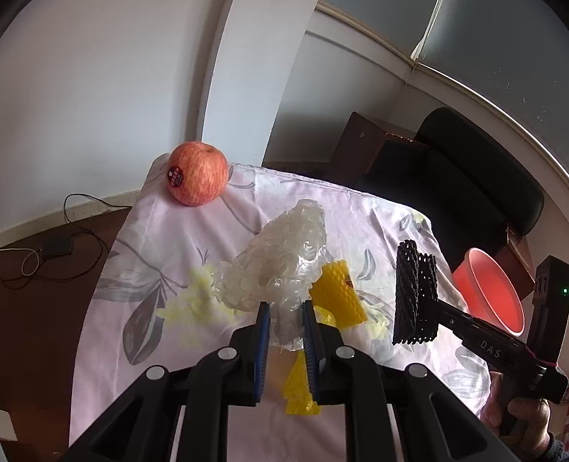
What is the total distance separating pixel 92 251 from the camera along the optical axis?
0.670 m

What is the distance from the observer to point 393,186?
86.3 cm

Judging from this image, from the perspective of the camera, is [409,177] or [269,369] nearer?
[269,369]

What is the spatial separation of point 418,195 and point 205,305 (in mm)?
978

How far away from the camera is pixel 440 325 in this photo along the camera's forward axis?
0.865 ft

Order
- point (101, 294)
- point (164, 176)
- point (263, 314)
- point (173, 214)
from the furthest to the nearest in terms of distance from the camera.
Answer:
1. point (164, 176)
2. point (173, 214)
3. point (101, 294)
4. point (263, 314)

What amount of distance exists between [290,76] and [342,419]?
1.185 metres

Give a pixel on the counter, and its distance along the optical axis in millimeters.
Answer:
(165, 226), 250 millimeters

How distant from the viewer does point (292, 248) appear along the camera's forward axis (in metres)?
0.133

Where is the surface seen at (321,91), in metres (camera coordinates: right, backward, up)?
(0.191, -1.078, 0.734)

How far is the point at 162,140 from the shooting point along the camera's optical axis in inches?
30.14

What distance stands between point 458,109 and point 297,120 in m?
0.965

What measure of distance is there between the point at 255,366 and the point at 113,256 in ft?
0.675

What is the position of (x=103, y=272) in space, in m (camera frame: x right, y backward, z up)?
(-0.176, -0.179, -0.036)

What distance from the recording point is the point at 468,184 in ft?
2.868

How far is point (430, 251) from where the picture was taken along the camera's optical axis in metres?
0.379

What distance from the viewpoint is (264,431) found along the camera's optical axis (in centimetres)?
13.4

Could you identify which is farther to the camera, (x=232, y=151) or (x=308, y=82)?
(x=308, y=82)
